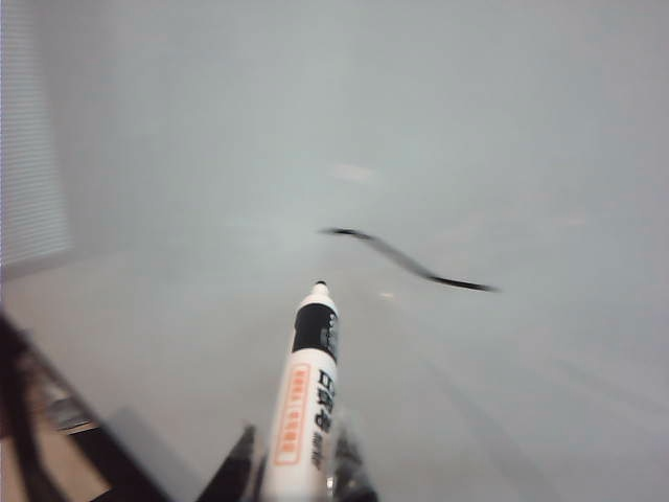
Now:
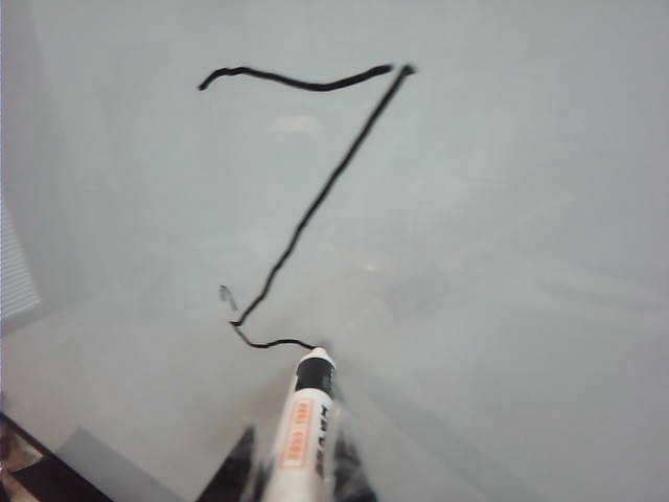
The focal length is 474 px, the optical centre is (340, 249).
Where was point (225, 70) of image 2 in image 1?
[352, 232]
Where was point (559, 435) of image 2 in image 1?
out of view
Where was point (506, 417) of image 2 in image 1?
out of view
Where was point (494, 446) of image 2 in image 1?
out of view
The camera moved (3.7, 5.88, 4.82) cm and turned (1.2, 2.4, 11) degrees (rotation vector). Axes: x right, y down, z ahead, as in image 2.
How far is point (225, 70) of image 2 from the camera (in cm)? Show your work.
Same point in image 1: (352, 232)
Lens distortion: small
With the camera's turn undone = (352, 232) rotated by (-1.2, -2.4, -11) degrees = (330, 242)
Disparity in y = 242 − 70 = 172 px
Pixels from centre = 242 − 249 = -7 px
Depth = (focal length × move down − pixels from centre × move ahead) / disparity = (474 × 5.88 − (-7) × 4.82) / 172 = (2787.12 − (-33.74)) / 172 = 2820.86 / 172 = 16.4 cm
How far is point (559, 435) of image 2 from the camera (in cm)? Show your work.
Same point in image 1: out of view, so can't triangulate
Depth by eye ≈ 15.1 cm
